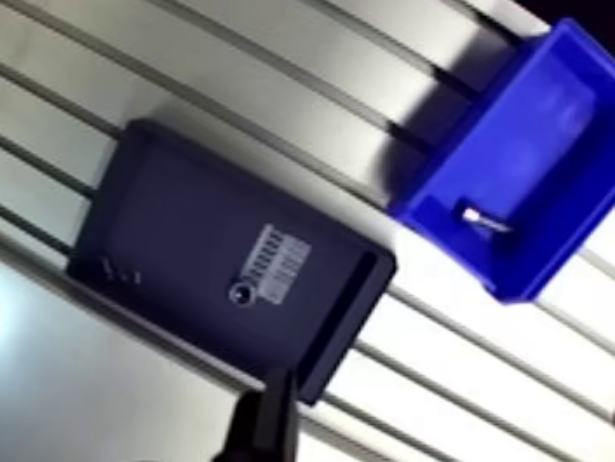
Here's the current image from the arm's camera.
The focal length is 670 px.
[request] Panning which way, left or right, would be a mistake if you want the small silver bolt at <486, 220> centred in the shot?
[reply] left
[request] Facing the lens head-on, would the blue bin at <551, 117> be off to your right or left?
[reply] left
